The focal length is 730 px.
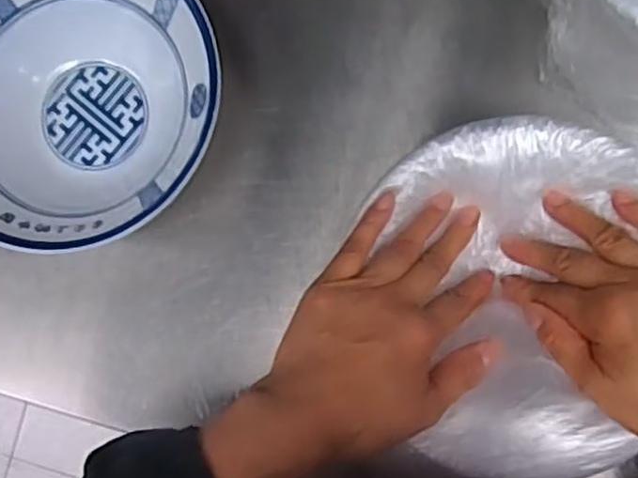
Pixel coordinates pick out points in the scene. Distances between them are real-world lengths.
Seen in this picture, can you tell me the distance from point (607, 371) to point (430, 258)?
0.383 feet

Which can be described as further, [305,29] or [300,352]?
[305,29]

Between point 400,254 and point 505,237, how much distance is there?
3.19 inches

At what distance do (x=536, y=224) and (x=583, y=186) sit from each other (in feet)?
0.119

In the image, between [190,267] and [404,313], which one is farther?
[190,267]

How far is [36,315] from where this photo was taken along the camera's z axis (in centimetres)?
52.8

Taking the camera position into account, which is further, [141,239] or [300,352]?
[141,239]

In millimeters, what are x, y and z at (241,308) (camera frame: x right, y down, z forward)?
(-56, 51, 526)

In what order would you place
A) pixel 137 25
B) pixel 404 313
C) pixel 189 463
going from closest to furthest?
pixel 189 463 < pixel 404 313 < pixel 137 25

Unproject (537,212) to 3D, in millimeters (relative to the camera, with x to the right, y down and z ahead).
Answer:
(134, -15, 456)

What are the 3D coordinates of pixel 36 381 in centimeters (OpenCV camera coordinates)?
(-20.4, 10.3, 51.5)

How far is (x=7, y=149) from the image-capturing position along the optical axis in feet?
1.675

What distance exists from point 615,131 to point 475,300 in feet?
0.510

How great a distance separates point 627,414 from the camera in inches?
15.06

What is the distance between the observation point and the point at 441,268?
1.445 ft

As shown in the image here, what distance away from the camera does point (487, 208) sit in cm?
46.3

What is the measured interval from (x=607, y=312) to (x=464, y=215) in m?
0.107

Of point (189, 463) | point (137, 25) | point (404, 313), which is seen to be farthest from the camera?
point (137, 25)

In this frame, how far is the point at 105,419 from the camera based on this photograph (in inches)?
19.86

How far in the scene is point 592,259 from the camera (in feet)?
1.375

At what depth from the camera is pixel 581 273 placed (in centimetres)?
42.1

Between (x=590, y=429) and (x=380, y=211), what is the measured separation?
6.68 inches

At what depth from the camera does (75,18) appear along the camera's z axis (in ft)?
1.684
